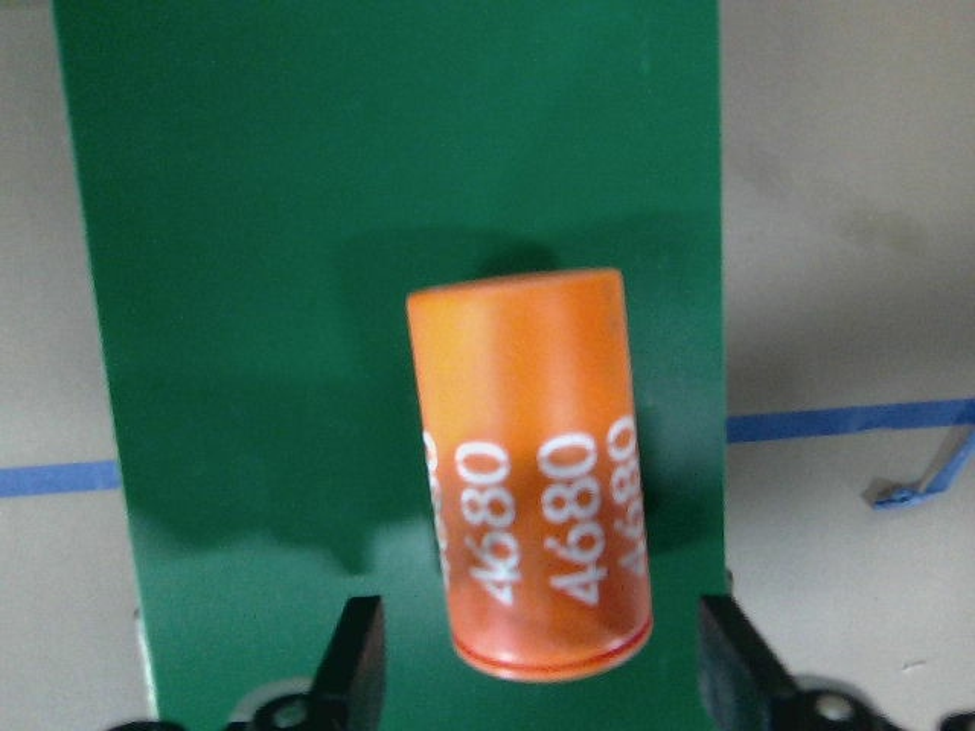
TCP to the cylinder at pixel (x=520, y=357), side/vertical/depth components, in cm? Round it. Return JSON. Count right and up and forward as positive.
Answer:
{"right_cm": -1, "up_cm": 6, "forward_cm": -2}
